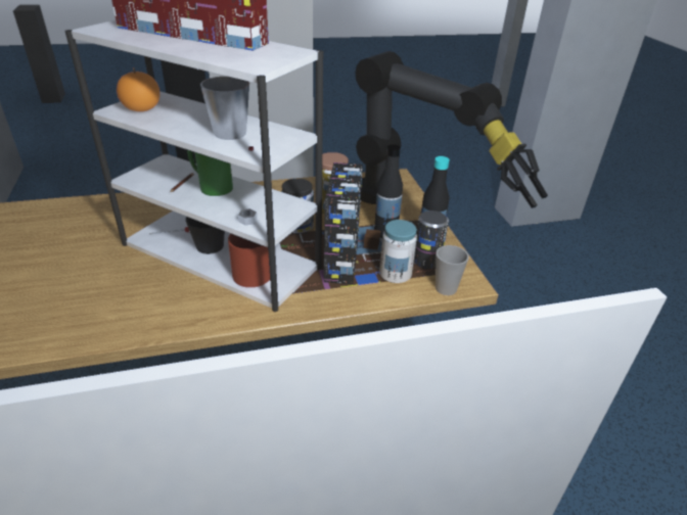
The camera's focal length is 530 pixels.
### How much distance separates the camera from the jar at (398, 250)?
1101 millimeters.

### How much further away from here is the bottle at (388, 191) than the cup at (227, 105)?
293 millimeters.

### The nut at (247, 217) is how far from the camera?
1019 millimeters.

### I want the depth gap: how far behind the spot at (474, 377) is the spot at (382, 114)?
596 millimeters.

